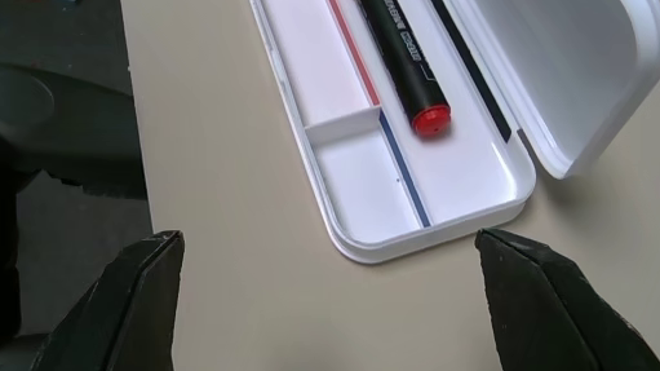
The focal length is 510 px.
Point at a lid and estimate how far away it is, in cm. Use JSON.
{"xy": [562, 22], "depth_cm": 16.0}
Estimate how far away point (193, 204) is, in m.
0.23
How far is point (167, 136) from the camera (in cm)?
25.0
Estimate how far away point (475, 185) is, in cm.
21.7
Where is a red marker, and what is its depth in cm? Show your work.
Location: (421, 96)
Endpoints: (375, 40), (409, 24)
Span in the image = sqrt((409 - 375)^2 + (40 - 24)^2) = 38 px
Physical span: about 1.7 cm
Depth = focal length * physical span / span in the image = 510 * 1.7 / 38 = 22.8 cm
